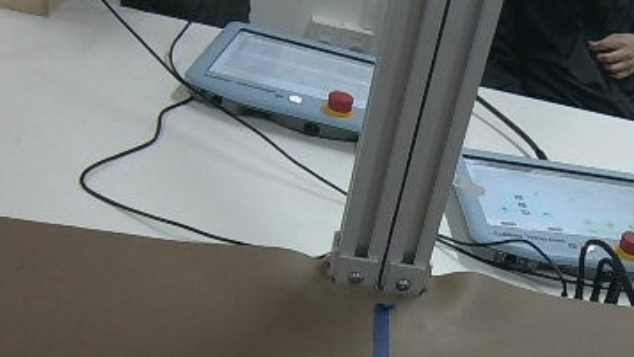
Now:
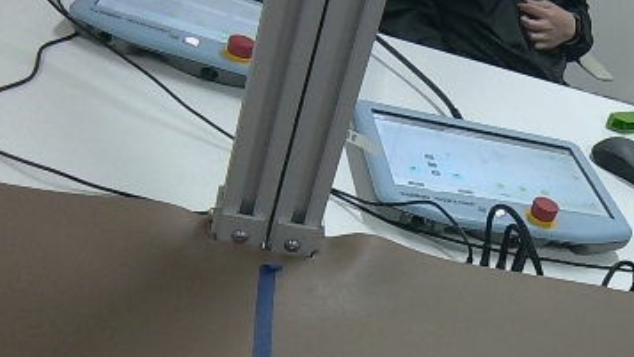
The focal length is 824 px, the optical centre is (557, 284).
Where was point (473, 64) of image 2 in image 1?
[553, 107]
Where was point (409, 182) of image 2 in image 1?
[501, 222]
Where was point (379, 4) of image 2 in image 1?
[482, 55]
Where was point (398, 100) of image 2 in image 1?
[485, 144]
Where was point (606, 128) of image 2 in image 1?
out of view
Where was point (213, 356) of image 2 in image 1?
out of view
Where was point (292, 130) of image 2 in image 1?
[403, 177]
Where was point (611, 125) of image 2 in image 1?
out of view
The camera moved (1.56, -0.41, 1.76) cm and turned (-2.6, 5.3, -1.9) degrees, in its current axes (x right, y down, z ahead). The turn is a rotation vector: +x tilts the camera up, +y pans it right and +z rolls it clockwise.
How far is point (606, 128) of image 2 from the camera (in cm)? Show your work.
Match in image 1: out of view, so can't triangulate
Depth ~ 126.0 cm
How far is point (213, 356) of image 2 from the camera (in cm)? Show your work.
Match in image 1: out of view, so can't triangulate
Depth ~ 46.1 cm
